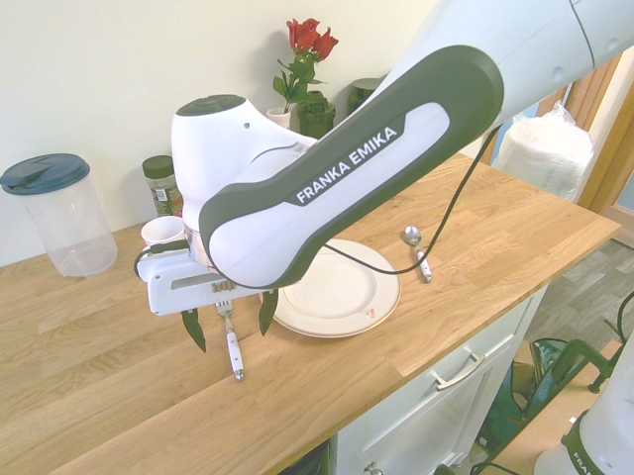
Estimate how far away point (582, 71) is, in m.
0.253
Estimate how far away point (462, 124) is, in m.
0.236
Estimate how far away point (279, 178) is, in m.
0.276
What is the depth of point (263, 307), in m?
0.545
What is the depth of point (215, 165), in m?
0.370
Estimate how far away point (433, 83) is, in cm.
22.9
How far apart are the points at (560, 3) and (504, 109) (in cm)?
6.1
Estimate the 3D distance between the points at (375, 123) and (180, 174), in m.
0.224
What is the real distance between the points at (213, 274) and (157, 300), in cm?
7.2
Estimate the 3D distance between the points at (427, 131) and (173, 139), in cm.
24.7
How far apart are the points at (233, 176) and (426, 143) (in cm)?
20.4
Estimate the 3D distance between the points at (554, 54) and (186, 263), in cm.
39.1
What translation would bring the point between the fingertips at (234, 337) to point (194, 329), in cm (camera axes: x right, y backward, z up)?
-4.2, 5.4, 2.6
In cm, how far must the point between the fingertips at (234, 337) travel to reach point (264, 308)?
7.4
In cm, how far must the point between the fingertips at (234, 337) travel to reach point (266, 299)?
9.0
